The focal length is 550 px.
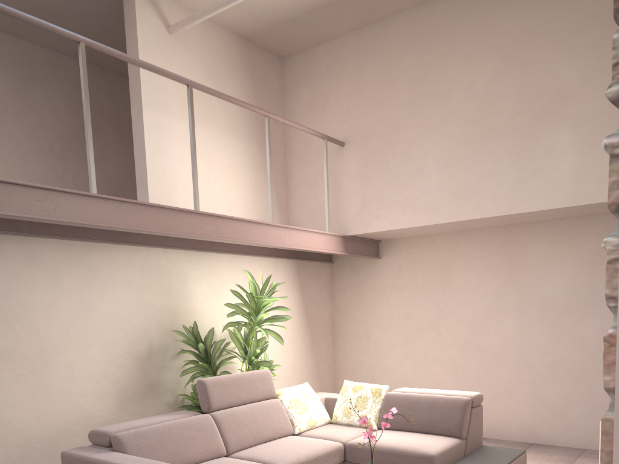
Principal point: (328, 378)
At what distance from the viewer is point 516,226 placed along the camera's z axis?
218 inches

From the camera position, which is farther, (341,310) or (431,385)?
(341,310)

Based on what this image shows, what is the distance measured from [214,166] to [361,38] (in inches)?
78.5

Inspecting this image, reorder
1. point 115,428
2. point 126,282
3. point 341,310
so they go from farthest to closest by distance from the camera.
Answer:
point 341,310
point 126,282
point 115,428

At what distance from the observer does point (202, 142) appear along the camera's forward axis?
5.30 metres

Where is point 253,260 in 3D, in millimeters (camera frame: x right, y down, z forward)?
(-788, -1252, 5798)

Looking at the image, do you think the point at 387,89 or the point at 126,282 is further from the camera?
the point at 387,89

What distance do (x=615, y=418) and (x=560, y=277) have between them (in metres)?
5.39

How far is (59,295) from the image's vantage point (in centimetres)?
414

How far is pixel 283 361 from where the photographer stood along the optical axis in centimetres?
627

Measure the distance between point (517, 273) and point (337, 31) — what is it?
3.08 m

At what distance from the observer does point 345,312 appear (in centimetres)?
688

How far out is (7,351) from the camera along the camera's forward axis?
152 inches

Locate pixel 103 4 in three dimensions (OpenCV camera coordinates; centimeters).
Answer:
(-204, -339, 497)

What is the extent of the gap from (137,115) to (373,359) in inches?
141

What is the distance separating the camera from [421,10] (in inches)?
203

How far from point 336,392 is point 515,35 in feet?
13.8

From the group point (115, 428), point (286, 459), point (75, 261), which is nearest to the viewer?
point (115, 428)

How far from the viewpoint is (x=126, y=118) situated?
257 inches

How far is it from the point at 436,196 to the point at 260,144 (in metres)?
2.05

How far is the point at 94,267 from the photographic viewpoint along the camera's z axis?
436 cm

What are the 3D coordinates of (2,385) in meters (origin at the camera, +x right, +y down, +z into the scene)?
(-2.28, 0.05, 3.84)

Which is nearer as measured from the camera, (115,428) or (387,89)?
(115,428)
